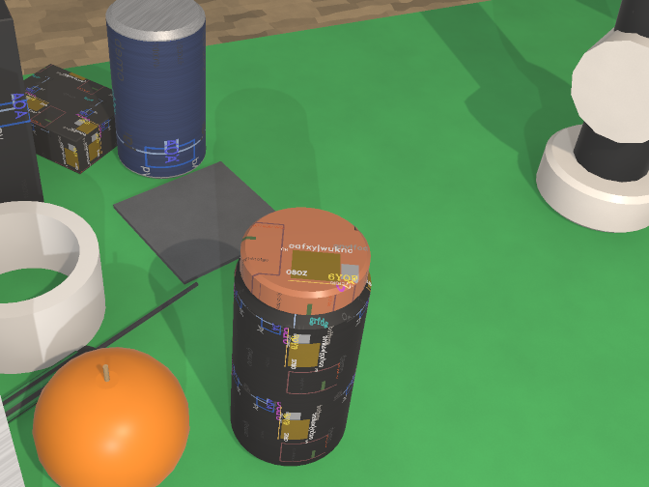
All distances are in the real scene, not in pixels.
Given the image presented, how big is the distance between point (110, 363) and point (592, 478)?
10.70 inches

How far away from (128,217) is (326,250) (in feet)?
0.804

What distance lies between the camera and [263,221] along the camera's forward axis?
0.410m

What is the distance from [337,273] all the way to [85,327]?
195 millimetres

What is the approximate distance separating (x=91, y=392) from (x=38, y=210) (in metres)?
0.167

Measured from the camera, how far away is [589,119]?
1.967 feet

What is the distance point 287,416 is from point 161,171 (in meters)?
0.260

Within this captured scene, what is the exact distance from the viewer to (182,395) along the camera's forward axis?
43.8cm

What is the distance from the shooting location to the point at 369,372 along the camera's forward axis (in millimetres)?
525

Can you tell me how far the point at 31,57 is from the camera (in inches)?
84.68

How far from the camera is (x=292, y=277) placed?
1.262 feet

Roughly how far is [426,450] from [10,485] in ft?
0.736

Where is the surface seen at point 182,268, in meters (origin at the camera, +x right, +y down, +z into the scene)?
(-0.094, 0.016, 0.570)

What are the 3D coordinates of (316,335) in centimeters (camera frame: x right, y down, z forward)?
(-0.4, 4.2, 39.4)

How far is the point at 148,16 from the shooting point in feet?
1.871

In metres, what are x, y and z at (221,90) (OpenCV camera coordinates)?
(-0.087, -0.130, 0.733)

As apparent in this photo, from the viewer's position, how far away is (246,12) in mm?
2415

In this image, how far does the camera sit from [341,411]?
45.3 centimetres
